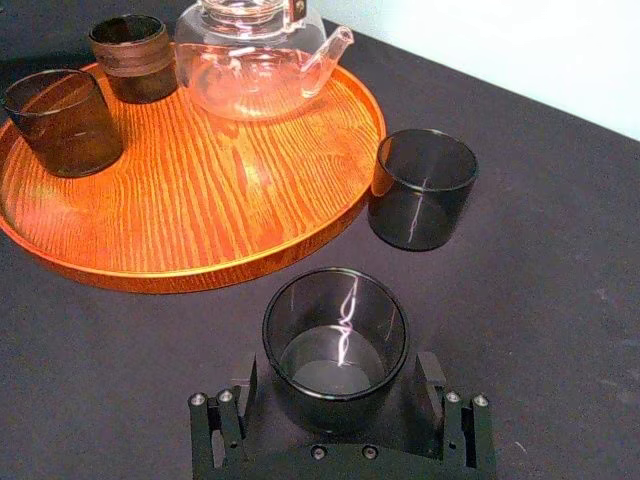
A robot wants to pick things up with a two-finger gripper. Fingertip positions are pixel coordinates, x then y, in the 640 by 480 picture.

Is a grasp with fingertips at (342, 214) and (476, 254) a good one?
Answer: No

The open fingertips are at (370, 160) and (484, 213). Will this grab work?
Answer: Yes

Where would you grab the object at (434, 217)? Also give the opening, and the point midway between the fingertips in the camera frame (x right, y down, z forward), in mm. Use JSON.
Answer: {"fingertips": [[358, 175], [482, 205]], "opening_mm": 87, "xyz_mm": [67, -39, 273]}

